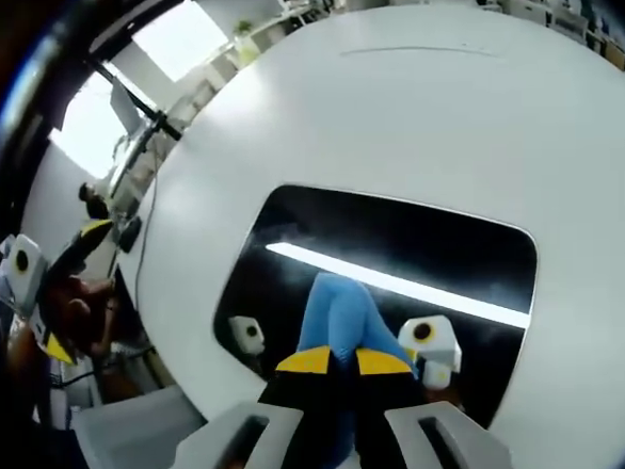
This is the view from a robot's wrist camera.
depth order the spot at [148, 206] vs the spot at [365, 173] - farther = The spot at [148, 206].
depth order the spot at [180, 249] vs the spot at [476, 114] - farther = The spot at [180, 249].
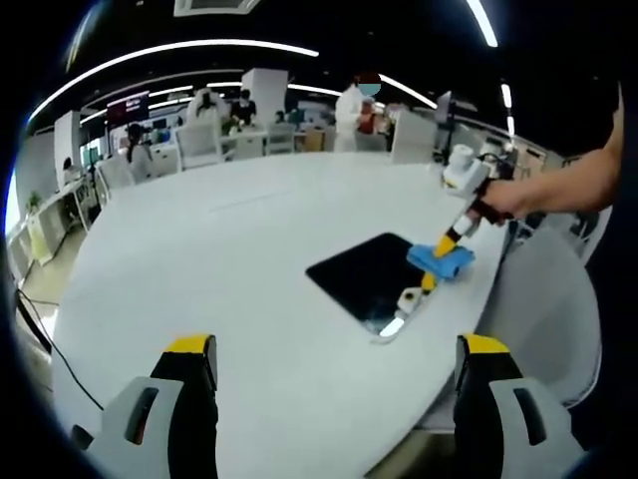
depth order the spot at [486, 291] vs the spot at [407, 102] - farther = The spot at [407, 102].
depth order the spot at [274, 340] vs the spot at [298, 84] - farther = The spot at [298, 84].
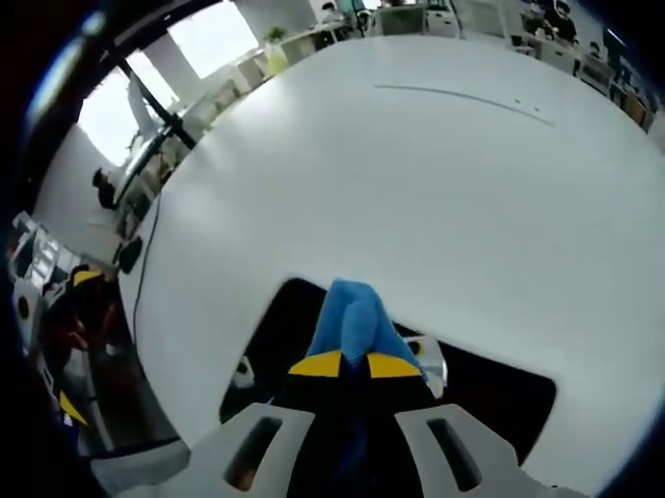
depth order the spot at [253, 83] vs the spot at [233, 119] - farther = The spot at [253, 83].
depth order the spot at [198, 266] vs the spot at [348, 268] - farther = The spot at [198, 266].
